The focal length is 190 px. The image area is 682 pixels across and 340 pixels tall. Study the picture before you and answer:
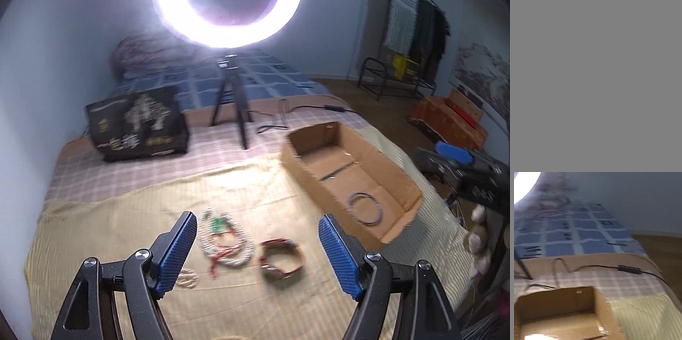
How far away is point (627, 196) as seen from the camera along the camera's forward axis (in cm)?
167.3

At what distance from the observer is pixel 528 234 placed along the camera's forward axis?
0.855 meters

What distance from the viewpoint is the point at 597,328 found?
33.3 centimetres

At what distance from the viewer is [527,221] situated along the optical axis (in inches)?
41.41

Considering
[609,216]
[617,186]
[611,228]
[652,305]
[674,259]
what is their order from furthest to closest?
1. [617,186]
2. [674,259]
3. [609,216]
4. [611,228]
5. [652,305]

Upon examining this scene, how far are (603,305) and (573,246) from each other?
1.407 ft

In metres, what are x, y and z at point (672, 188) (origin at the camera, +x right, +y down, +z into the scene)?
(0.756, -0.706, 1.675)

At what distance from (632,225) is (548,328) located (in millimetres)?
1613

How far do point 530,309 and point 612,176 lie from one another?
150.8cm

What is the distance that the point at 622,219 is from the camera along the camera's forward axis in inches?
69.55

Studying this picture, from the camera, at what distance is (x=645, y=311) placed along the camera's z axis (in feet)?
1.263

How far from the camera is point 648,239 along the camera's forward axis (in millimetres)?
1775

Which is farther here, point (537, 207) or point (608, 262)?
point (537, 207)

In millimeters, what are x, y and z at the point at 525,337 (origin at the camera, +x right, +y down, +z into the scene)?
(-133, 148, 297)

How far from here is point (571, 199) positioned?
3.676ft

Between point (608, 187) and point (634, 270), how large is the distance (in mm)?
1261

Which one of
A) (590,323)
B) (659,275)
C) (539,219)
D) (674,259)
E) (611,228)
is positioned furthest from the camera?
(674,259)

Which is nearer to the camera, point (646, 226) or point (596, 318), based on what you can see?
point (596, 318)

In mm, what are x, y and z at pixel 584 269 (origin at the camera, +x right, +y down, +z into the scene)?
(-39, 38, 542)

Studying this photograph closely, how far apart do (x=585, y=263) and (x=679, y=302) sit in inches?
11.81

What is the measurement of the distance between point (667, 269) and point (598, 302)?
3.517 ft

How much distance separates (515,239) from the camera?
79.9cm

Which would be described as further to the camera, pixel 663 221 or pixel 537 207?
pixel 663 221
